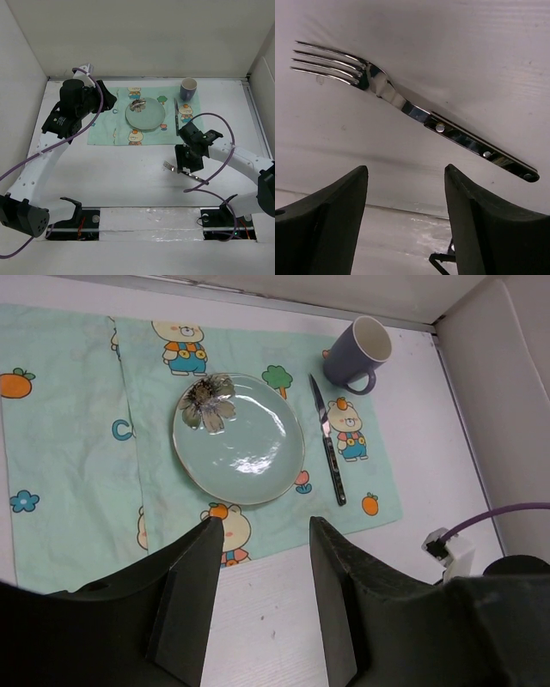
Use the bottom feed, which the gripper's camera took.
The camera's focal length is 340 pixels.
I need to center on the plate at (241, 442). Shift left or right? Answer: Left, judging by the image.
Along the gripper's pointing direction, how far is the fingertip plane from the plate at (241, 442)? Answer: 27.5 cm forward.
